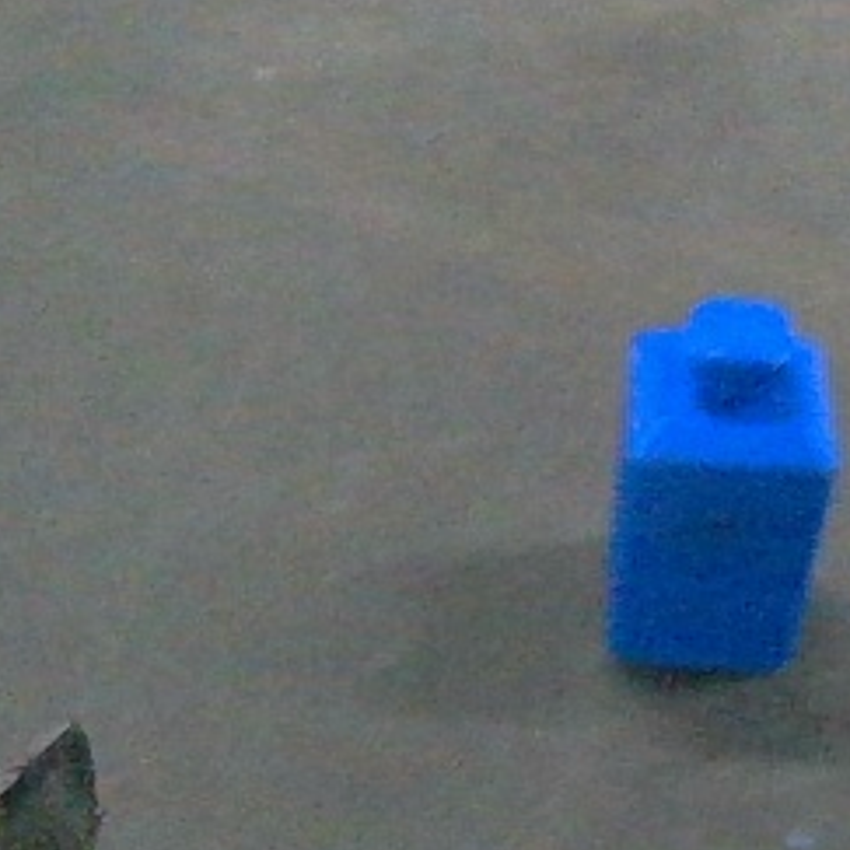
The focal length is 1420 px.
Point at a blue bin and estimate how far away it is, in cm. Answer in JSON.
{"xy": [725, 435], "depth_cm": 31.4}
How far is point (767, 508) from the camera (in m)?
0.32
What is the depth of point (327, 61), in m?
0.61
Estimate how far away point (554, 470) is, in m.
0.41
